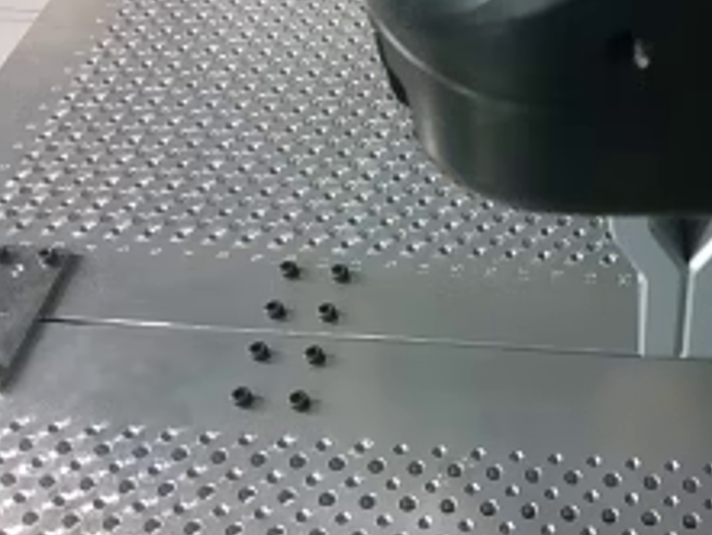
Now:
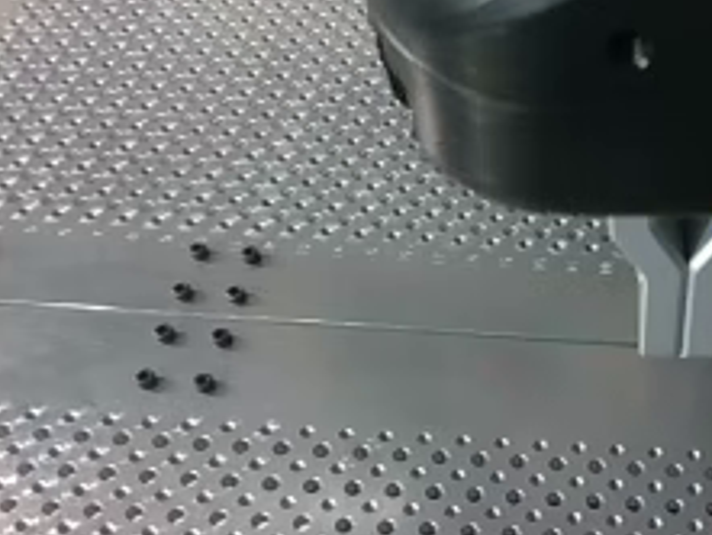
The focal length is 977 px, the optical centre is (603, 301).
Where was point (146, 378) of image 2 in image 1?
[242, 397]
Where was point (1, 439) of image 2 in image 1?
[102, 458]
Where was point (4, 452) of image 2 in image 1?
[105, 471]
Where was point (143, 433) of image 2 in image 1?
[240, 451]
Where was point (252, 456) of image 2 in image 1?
[348, 474]
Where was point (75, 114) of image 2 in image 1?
[162, 134]
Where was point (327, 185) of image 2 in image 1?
[411, 202]
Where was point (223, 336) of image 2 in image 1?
[316, 354]
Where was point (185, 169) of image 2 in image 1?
[272, 188]
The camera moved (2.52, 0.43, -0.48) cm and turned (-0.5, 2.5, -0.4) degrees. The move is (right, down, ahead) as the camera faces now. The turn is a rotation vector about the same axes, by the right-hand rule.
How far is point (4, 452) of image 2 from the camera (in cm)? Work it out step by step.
Same point in image 1: (105, 471)
Lens distortion: small
With the camera's turn undone = (105, 471) rotated by (0.5, -2.5, 0.4) degrees = (50, 462)
Shift in x = 50 − 4 = 46 px
Pixels from centre = 50 − 603 = -553 px
Depth = (focal length × move right − pixels from centre × move ahead) ÷ shift = (977 × 2.52 − (-553) × (-0.48)) ÷ 46 = (2462.04 − 265.44) ÷ 46 = 2196.6 ÷ 46 = 47.8 cm
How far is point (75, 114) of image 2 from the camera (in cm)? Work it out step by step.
Same point in image 1: (162, 134)
Lens distortion: small
With the camera's turn undone = (162, 134) rotated by (0.5, -2.5, 0.4) degrees = (110, 118)
Shift in x = 110 − 75 = 35 px
Pixels from centre = 110 − 603 = -493 px
Depth = (focal length × move right − pixels from centre × move ahead) ÷ shift = (977 × 2.52 − (-493) × (-0.48)) ÷ 35 = (2462.04 − 236.64) ÷ 35 = 2225.4 ÷ 35 = 63.6 cm
